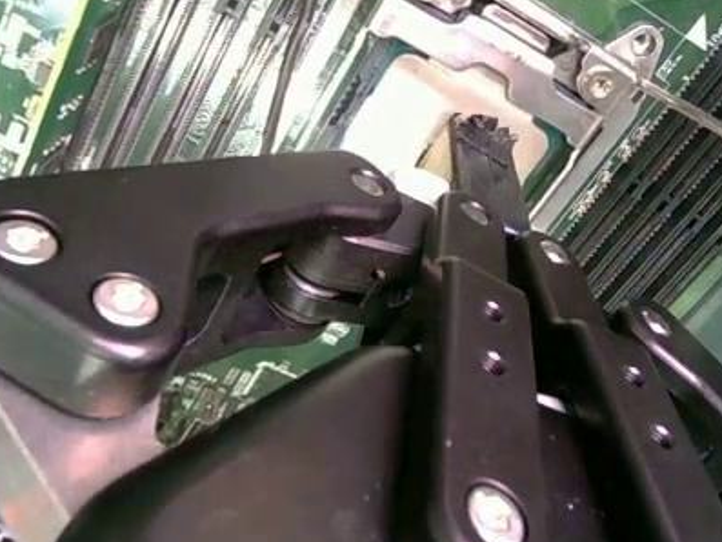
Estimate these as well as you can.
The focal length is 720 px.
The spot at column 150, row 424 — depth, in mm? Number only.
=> 75
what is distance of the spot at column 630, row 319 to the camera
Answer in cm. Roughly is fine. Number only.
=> 12
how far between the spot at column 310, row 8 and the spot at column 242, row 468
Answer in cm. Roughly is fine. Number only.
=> 12
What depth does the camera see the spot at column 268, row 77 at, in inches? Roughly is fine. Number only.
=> 6
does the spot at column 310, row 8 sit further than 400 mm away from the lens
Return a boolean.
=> False
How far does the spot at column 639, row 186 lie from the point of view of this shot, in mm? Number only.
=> 176
